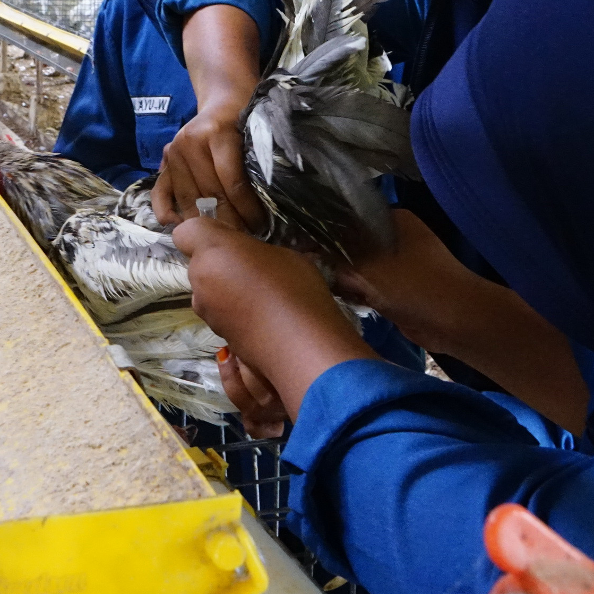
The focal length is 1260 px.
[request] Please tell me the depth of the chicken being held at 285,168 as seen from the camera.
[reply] 0.937 m
